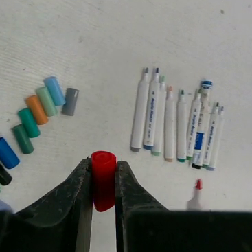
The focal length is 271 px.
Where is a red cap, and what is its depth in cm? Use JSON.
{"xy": [103, 178], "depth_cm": 12.9}
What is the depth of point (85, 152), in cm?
33.1
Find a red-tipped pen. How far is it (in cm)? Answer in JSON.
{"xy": [196, 196], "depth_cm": 47.3}
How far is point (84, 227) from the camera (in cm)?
9.9
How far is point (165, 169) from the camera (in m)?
0.415
